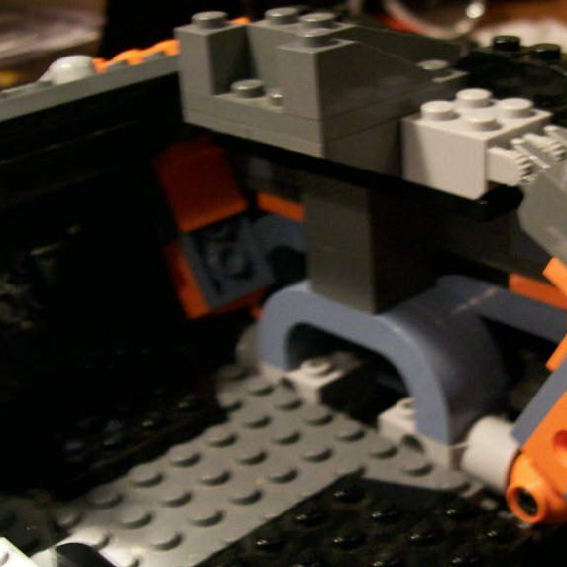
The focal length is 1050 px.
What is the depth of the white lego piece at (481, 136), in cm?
15.7
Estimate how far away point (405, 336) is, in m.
0.18
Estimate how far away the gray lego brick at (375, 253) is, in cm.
18.3
